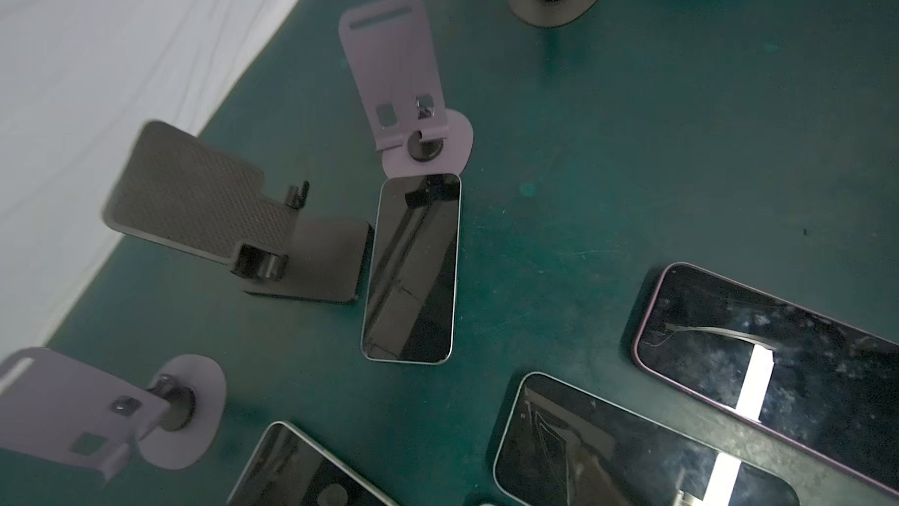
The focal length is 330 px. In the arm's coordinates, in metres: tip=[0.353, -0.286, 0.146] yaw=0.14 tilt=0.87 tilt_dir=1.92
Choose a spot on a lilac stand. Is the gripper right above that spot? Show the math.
Lilac stand: pixel (393, 60)
Going straight down, the gripper lands at: (482, 440)
Offset right in the image ≈ -0.036 m
Offset up in the image ≈ 0.218 m
Image right, in the arm's axes = (cos(yaw), sin(yaw)) = (cos(0.14), sin(0.14)) = (0.990, 0.140)
Image up, in the arm's axes = (-sin(yaw), cos(yaw)) = (-0.140, 0.990)
Move = offset right × image right + offset up × image up = -0.036 × (0.990, 0.140) + 0.218 × (-0.140, 0.990) = (-0.066, 0.211) m
New position = tip + move = (0.353, -0.286) + (-0.066, 0.211) = (0.287, -0.075) m
Length of the move = √((-0.066)² + 0.211²) = 0.221 m
Lined up (within 0.02 m)? 0.221 ≥ 0.02, so no
